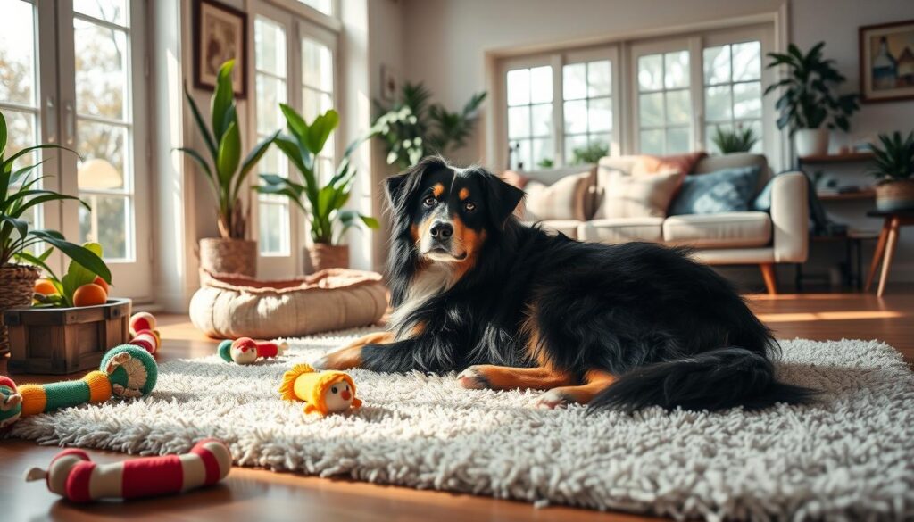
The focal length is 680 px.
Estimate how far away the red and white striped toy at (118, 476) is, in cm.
101.2
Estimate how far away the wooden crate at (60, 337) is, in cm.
213.9
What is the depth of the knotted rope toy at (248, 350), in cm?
225.4
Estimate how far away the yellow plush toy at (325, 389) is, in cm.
141.5
